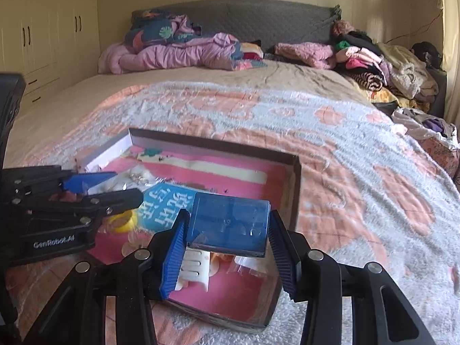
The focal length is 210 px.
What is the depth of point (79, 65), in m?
1.907
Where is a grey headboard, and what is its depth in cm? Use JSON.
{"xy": [270, 21], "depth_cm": 154.8}
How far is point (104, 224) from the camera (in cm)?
18.7
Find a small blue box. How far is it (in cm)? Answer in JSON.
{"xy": [225, 224], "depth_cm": 10.2}
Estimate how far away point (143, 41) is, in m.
1.161
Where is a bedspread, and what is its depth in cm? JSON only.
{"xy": [376, 198], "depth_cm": 24.7}
